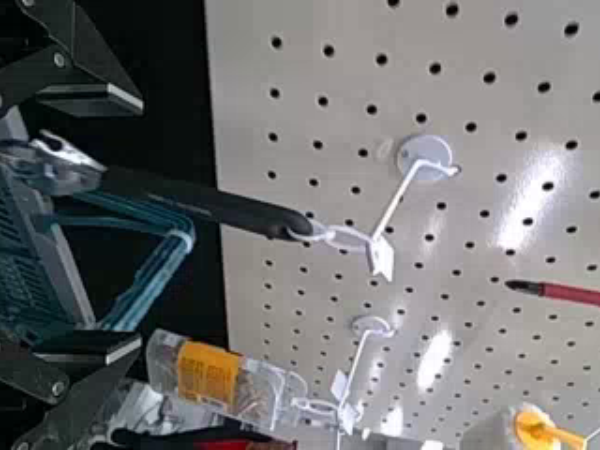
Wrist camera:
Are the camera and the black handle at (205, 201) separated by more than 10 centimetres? yes
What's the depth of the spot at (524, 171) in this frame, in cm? 23.9
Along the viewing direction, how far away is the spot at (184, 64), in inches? 11.1
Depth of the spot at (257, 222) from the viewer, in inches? 8.2
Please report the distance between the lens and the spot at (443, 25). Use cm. 20.0
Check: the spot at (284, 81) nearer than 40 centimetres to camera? yes
